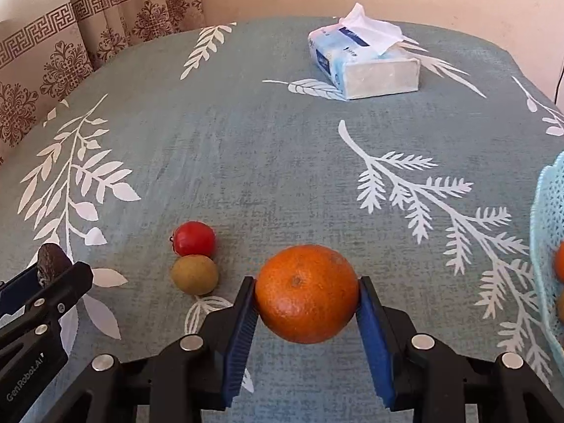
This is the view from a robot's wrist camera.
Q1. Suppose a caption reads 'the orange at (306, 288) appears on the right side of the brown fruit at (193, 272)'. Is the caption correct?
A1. yes

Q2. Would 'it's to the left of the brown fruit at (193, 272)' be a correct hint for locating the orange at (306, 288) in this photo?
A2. no

